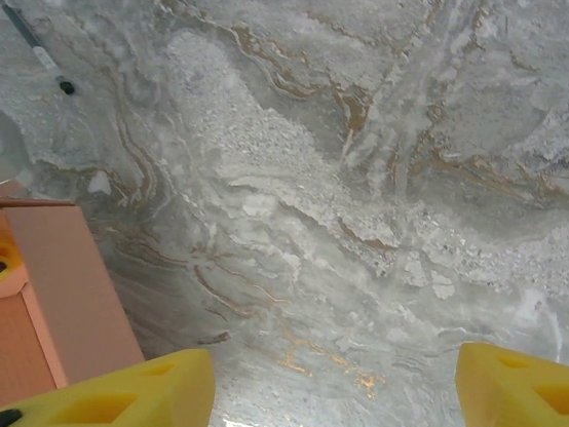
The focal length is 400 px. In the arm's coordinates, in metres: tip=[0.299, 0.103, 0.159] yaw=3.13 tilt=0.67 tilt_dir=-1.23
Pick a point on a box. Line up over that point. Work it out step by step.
Box: at (67, 335)
Where the gripper would land: (400, 315)
Offset right in the picture ~ -0.153 m
Offset up in the picture ~ -0.004 m
Picture right, in the arm's axes = (cos(yaw), sin(yaw)) = (cos(3.13), sin(3.13)) = (-1.000, 0.012)
Picture up, in the arm's axes = (-sin(yaw), cos(yaw)) = (-0.012, -1.000)
Move = offset right * picture right + offset up * picture up = -0.153 * (-1.000, 0.012) + (-0.004) * (-0.012, -1.000) = (0.153, 0.002) m
Target = tip + move = (0.299, 0.103) + (0.153, 0.002) = (0.452, 0.105) m
Length of the move = sqrt(0.153**2 + 0.002**2) = 0.153 m
Already lined up (within 0.02 m)? 0.153 >= 0.02, so no
